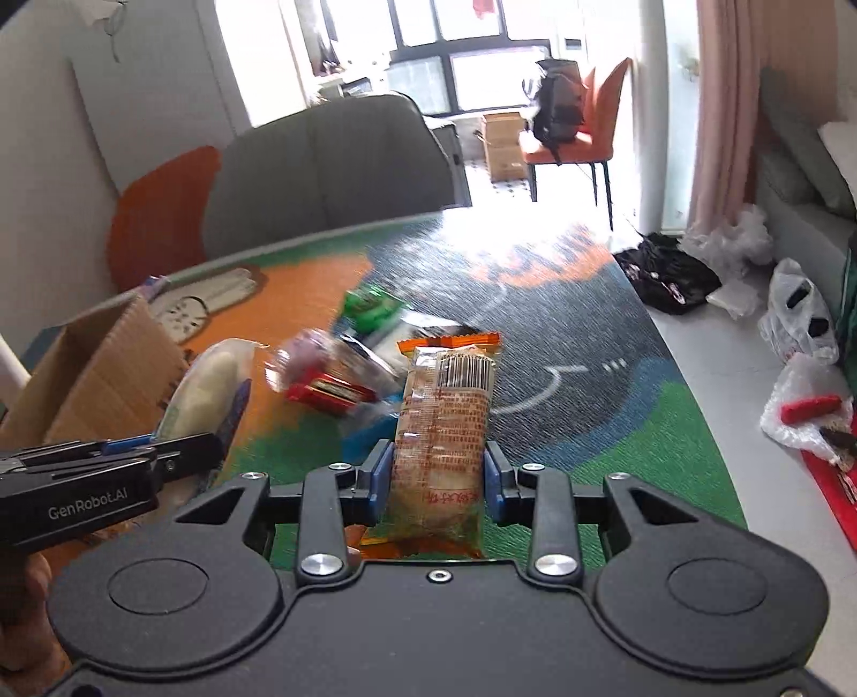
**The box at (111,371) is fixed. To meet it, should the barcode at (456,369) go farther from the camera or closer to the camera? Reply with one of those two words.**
farther

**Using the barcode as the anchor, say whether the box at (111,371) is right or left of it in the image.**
left

